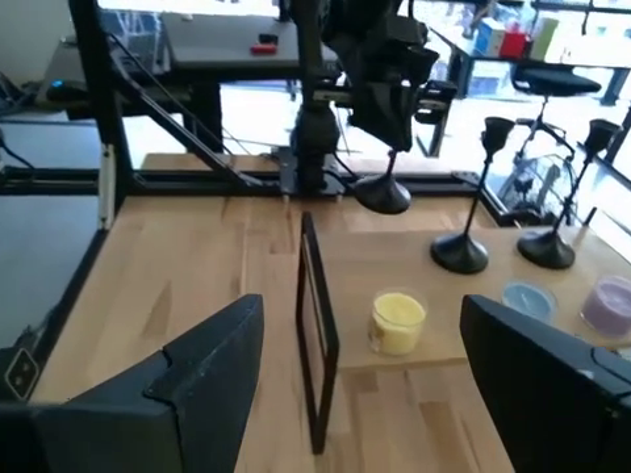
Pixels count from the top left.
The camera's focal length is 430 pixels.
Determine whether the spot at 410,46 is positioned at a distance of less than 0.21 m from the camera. no
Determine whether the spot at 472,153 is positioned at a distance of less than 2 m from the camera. no
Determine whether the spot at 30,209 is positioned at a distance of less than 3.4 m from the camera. yes
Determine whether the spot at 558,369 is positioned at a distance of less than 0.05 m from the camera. no
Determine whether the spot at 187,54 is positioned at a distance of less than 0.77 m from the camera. no
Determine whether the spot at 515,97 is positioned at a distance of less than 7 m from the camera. yes
